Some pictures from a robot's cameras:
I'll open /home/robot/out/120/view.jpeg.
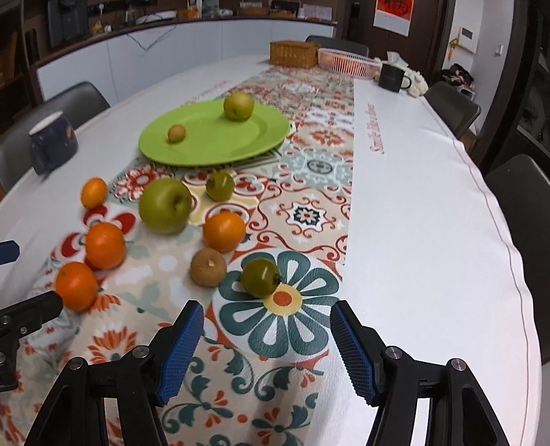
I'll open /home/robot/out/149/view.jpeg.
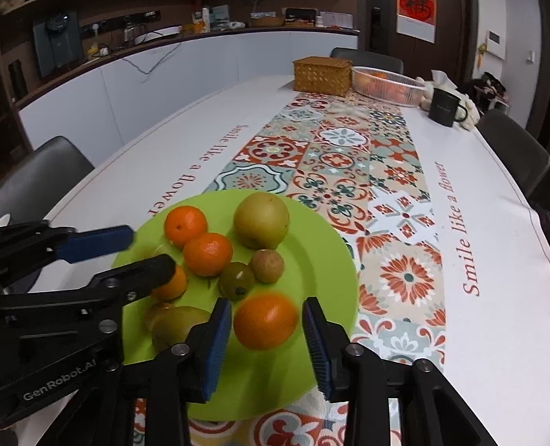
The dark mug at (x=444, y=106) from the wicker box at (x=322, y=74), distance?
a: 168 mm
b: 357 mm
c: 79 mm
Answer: b
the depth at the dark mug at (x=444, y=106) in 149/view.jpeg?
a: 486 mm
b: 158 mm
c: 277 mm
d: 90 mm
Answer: a
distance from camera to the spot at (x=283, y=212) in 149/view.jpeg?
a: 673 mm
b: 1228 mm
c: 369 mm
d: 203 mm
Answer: d
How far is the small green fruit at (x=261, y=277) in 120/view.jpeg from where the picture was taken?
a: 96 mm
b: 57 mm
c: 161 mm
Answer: c
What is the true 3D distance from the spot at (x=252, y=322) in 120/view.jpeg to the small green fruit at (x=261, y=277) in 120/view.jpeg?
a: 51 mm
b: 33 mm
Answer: b
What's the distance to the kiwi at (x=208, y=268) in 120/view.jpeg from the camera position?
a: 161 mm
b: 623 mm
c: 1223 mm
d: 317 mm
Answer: a
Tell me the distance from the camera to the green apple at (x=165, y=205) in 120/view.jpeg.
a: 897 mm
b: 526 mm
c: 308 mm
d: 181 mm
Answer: d
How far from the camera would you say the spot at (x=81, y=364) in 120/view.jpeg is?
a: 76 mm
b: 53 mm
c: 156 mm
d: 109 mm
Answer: b
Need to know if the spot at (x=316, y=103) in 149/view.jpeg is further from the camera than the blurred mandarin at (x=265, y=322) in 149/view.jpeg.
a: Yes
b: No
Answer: a
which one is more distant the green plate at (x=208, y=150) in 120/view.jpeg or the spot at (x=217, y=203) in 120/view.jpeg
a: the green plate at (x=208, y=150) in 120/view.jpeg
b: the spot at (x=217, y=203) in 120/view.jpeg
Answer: a
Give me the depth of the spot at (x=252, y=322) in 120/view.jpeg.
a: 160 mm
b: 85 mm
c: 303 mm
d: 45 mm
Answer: a
